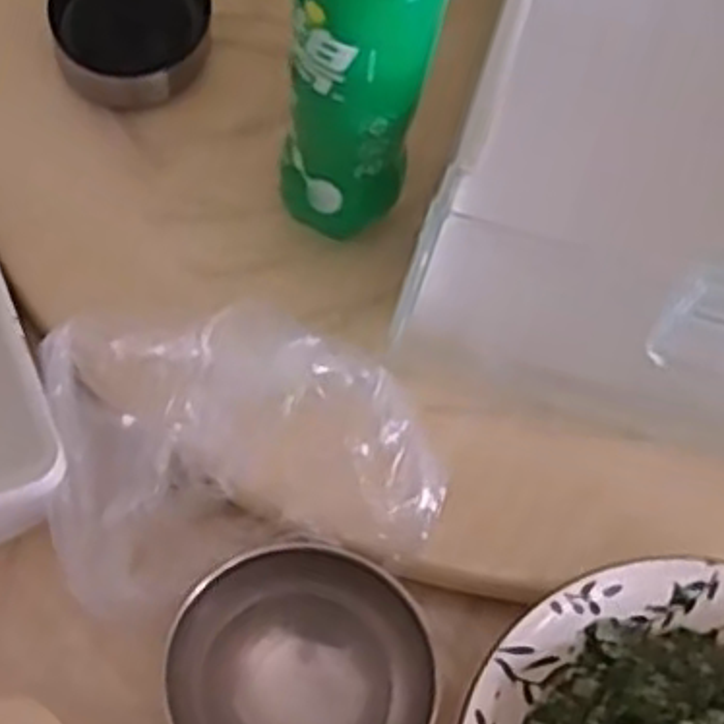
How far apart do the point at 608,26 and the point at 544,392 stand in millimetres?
208

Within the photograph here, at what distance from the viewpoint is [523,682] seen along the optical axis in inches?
20.20

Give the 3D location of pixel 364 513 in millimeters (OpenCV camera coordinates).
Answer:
(1, 72, 521)

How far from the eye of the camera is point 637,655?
53.3 cm

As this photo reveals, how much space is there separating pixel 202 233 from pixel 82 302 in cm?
7.4

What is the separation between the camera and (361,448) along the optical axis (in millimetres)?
511

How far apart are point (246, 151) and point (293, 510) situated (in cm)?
20.4

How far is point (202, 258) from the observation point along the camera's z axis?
1.923 feet

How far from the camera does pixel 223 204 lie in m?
0.60

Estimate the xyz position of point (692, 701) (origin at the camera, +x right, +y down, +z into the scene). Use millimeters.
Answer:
(148, 155, 509)

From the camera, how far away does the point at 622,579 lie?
52.3 centimetres

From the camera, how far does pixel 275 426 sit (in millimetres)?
518

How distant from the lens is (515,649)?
0.50 metres

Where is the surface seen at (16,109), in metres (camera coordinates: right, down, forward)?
(-0.186, -0.134, 0.603)

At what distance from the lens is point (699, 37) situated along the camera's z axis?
0.66 m

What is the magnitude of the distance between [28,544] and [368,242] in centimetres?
23.7

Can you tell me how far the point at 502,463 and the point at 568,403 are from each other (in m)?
0.05

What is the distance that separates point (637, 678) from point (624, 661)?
11mm

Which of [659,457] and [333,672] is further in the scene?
[659,457]
